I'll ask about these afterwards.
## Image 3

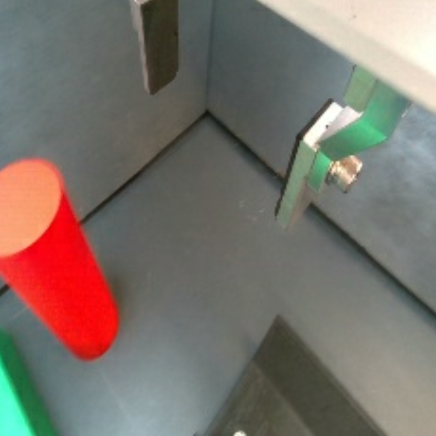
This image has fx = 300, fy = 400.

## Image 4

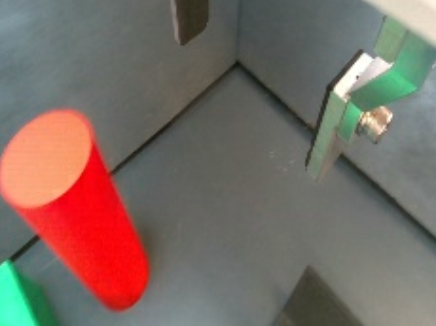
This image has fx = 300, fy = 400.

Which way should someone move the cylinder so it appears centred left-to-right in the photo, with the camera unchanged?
right
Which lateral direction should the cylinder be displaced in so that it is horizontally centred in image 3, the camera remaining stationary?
right
